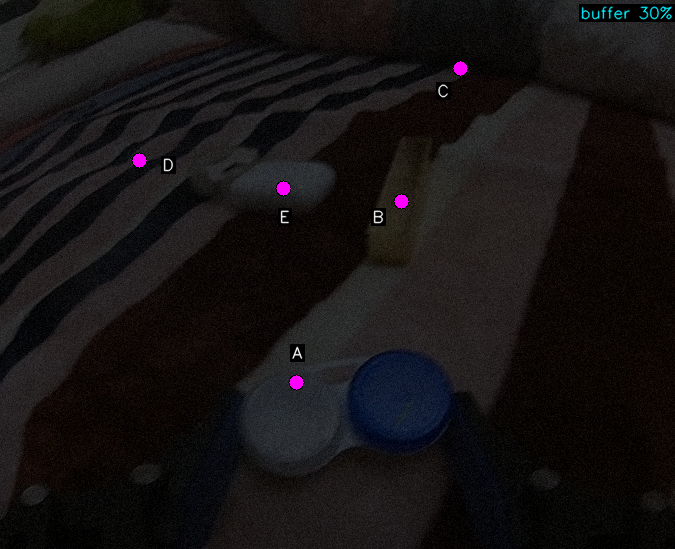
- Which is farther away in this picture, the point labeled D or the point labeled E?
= point labeled D
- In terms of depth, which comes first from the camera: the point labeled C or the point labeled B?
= point labeled B
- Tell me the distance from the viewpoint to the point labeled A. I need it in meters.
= 0.112
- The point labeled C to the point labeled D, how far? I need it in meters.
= 0.398
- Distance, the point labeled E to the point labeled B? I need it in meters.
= 0.061
